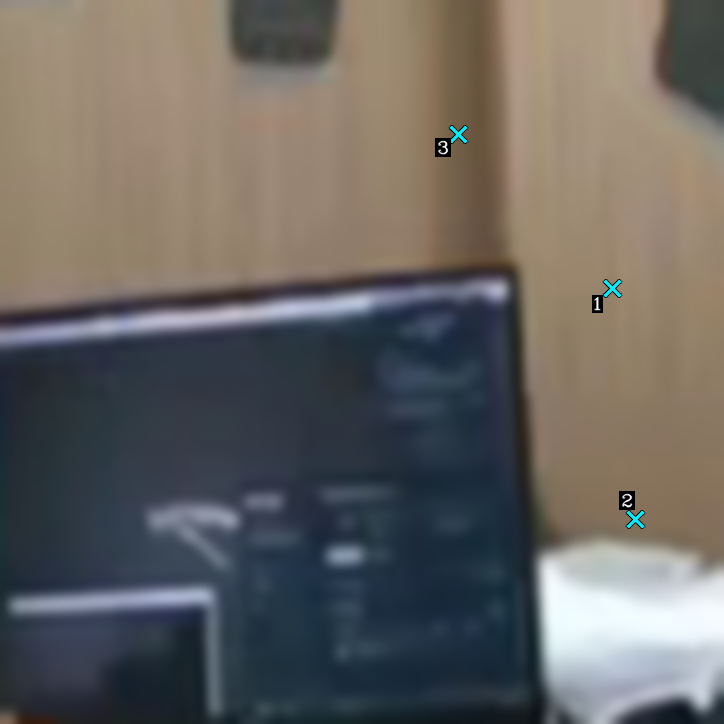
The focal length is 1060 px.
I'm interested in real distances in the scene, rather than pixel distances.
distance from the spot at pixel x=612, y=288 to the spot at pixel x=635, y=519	0.4m.
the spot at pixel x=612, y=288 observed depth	2.6m.
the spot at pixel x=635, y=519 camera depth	2.6m.
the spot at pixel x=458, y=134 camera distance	2.7m.
